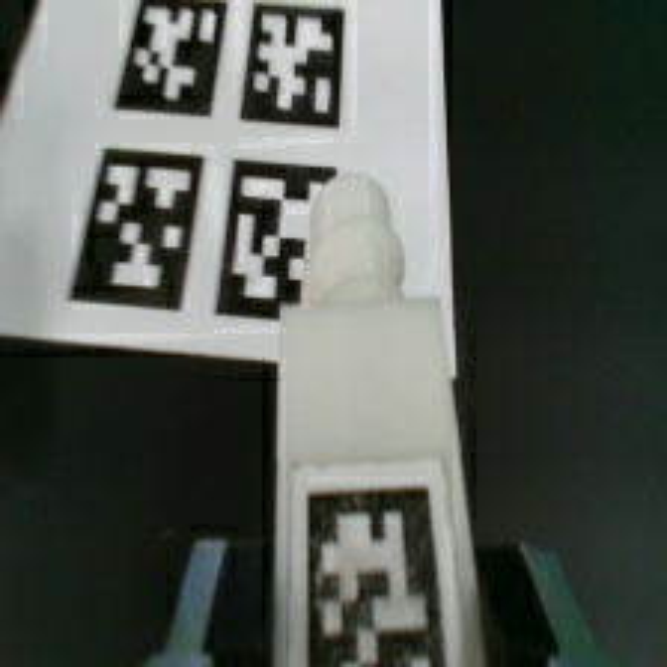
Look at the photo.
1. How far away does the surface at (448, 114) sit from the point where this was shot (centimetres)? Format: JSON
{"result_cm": 22.5}
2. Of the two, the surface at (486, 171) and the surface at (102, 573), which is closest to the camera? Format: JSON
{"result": "surface at (102, 573)"}
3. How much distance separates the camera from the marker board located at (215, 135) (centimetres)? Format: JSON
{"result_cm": 22.1}
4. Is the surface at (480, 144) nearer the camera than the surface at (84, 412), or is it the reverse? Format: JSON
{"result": "surface at (84, 412)"}
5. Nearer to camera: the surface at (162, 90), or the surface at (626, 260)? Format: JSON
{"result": "surface at (626, 260)"}
